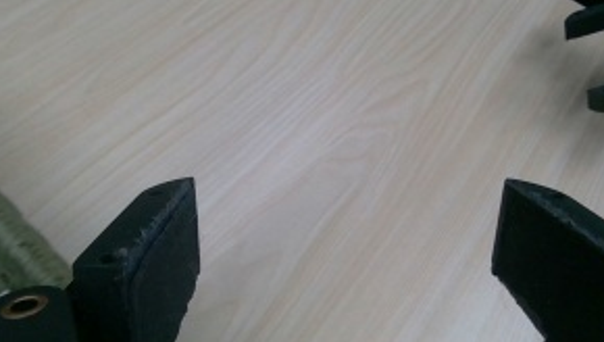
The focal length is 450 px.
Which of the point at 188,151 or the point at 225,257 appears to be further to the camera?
the point at 188,151

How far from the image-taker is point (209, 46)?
14.43 inches

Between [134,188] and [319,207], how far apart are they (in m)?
0.12

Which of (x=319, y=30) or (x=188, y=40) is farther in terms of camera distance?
(x=319, y=30)

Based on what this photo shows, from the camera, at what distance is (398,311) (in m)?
0.28

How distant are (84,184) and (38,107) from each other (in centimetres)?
7.2

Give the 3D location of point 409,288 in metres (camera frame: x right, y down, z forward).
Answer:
(0.070, 0.076, 0.291)

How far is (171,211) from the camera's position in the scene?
85mm

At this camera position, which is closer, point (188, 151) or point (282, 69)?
point (188, 151)

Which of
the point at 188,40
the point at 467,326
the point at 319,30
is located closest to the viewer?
the point at 467,326

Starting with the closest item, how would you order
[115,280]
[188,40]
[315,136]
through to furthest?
[115,280], [315,136], [188,40]

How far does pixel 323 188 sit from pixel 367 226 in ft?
0.13

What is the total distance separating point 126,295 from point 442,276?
0.867 feet

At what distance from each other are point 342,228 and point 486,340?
0.376ft

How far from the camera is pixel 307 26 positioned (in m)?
0.40

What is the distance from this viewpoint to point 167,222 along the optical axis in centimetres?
8.2

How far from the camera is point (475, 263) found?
30.5 centimetres

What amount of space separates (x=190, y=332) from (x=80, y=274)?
211 mm

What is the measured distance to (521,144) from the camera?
1.189 ft

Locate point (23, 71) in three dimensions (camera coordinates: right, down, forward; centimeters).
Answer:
(-20.2, -7.2, 33.0)

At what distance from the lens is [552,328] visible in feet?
0.26

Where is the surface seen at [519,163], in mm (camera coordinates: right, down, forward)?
(172, -6, 353)

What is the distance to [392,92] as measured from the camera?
37.2 centimetres
